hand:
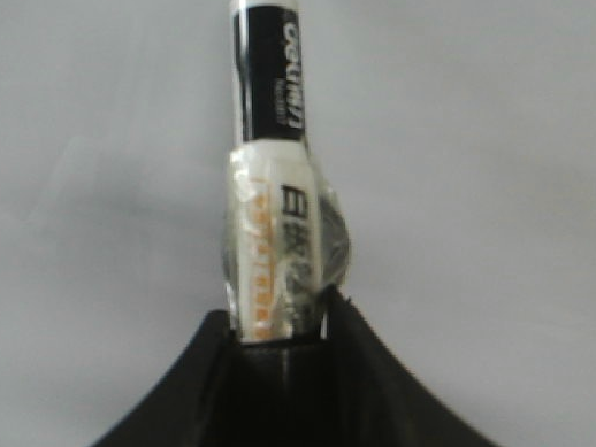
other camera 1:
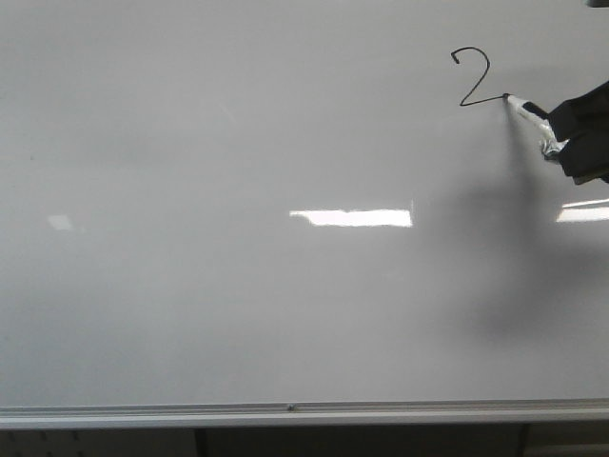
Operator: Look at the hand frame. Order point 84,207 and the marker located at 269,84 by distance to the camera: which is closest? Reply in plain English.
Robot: The marker located at 269,84 is in front.
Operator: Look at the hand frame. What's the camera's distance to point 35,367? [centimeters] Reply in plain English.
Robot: Looks like 23.7 centimetres.
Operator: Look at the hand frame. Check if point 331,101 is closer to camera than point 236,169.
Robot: No.
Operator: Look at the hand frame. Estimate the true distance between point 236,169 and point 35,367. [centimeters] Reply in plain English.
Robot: Best guess: 17.3 centimetres.
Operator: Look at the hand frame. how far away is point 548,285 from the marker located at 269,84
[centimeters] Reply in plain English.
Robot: Roughly 13.0 centimetres.
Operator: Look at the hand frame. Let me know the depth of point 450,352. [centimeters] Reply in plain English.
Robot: Depth: 20.6 centimetres.
